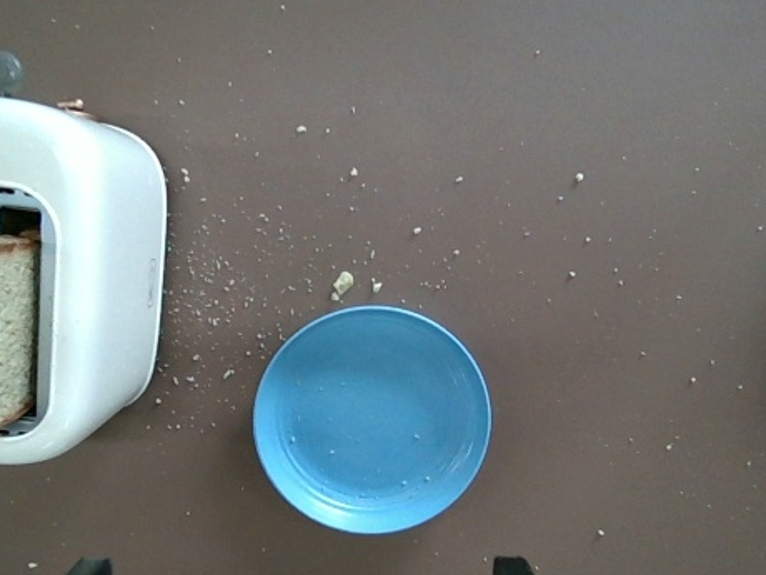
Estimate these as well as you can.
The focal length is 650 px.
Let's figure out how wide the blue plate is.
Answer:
Just about 0.197 metres.
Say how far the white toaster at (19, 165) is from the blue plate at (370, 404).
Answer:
Roughly 0.323 metres.
